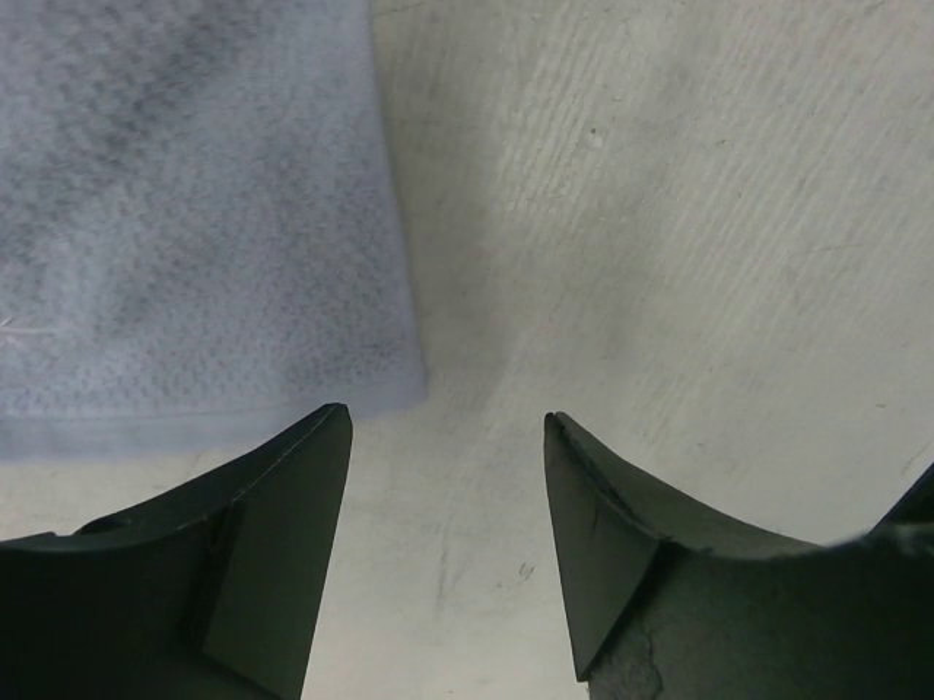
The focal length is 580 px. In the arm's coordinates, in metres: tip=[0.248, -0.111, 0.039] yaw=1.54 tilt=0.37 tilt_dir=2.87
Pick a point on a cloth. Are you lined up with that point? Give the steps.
Cloth: at (206, 277)
Spot straight below the gripper: (440, 369)
Gap right in the image ~ -0.062 m
Gap up in the image ~ 0.031 m
Image right, in the arm's axes = (cos(yaw), sin(yaw)) = (cos(1.54), sin(1.54)) = (0.031, 1.000)
Image up, in the arm's axes = (-sin(yaw), cos(yaw)) = (-1.000, 0.031)
Move = gap right * image right + gap up * image up = -0.062 * (0.031, 1.000) + 0.031 * (-1.000, 0.031) = (-0.033, -0.061) m
Target = tip + move = (0.248, -0.111) + (-0.033, -0.061) = (0.215, -0.172) m
Distance to move = sqrt((-0.033)**2 + (-0.061)**2) = 0.069 m
Lined up (within 0.02 m)? 0.069 >= 0.02, so no
